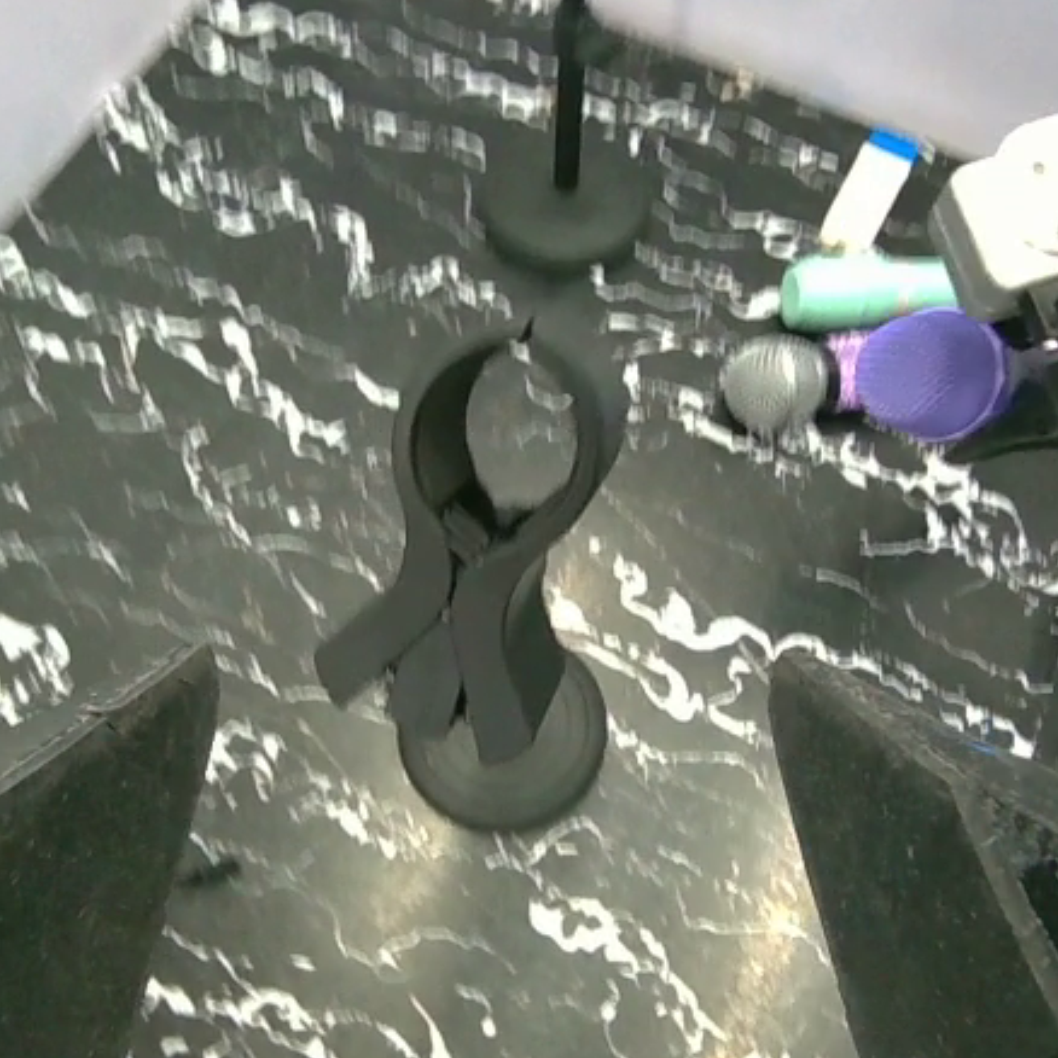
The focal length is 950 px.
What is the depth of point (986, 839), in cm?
8.5
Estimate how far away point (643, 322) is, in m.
0.598
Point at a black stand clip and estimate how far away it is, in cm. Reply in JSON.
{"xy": [498, 711], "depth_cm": 20.7}
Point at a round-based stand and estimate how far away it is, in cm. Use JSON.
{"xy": [525, 791], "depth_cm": 49.2}
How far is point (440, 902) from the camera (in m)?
0.474
